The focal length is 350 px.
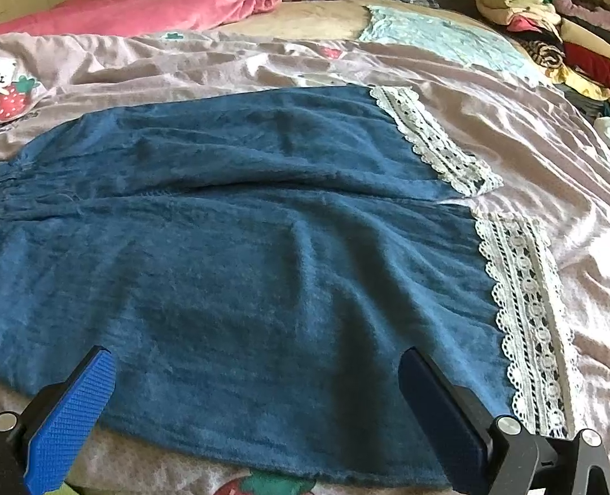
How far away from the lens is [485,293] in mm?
212

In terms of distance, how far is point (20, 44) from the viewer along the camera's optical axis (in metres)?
0.381

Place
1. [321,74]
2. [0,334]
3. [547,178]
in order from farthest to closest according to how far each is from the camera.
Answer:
[321,74] → [547,178] → [0,334]

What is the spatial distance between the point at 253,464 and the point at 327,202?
7.13 inches

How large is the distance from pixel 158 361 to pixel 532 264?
0.870ft

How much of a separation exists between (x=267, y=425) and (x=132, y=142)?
0.287 meters

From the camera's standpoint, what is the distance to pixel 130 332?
0.184 metres

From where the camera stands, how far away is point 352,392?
0.167 m

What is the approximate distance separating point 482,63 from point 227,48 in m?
0.615

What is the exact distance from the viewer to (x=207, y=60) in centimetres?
46.4

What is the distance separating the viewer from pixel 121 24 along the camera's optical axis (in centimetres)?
56.1

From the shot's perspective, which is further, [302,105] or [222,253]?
[302,105]

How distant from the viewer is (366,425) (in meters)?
0.156

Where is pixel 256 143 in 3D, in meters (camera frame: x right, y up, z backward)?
(-0.045, 0.100, -0.320)

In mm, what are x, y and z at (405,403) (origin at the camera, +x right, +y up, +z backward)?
(53, -77, -157)

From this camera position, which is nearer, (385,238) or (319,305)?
(319,305)

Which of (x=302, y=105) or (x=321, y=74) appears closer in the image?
(x=302, y=105)

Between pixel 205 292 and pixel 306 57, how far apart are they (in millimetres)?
423

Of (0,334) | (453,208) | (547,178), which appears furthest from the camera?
(547,178)

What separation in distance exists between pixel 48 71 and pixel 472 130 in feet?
2.186

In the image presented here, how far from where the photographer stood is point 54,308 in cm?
18.8

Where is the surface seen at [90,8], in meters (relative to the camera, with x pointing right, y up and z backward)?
(-0.507, 0.619, -0.594)

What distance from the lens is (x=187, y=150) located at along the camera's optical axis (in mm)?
284
